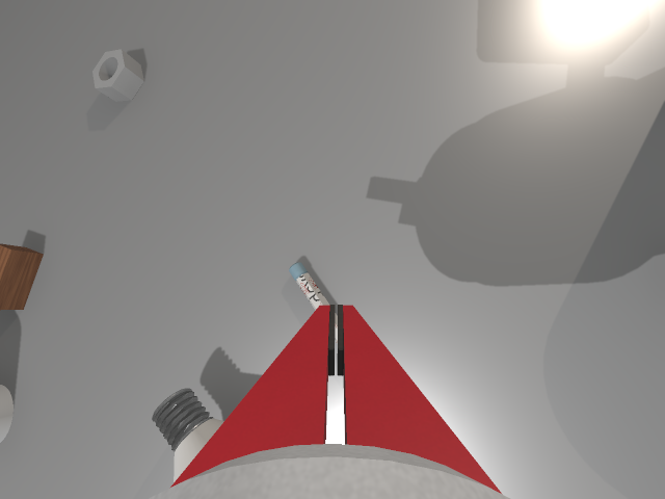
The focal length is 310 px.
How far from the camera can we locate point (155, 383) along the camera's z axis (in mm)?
234

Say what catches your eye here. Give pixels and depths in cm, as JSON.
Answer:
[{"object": "nut", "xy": [123, 78], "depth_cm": 28.7}, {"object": "block", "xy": [17, 274], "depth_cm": 29.0}]

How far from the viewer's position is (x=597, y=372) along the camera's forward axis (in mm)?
151

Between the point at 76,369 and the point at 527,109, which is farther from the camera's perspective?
the point at 76,369

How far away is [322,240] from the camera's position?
8.28 inches

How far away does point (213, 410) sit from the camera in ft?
0.704

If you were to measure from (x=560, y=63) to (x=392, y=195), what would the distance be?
0.400 ft

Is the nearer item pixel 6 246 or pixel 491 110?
pixel 491 110

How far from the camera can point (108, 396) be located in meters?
0.247

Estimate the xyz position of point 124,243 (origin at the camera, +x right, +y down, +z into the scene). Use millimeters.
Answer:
(-183, -5, 271)

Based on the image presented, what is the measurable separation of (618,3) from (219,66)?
28.0 cm

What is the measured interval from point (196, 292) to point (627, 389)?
0.262 meters

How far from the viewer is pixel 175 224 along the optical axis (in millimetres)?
256

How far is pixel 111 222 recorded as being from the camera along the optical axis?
28.1 centimetres

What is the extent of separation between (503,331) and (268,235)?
0.160 m

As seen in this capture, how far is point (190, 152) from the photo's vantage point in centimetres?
26.5

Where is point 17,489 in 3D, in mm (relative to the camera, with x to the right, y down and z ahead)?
(-267, 203, 261)

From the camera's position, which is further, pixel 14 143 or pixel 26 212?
pixel 14 143
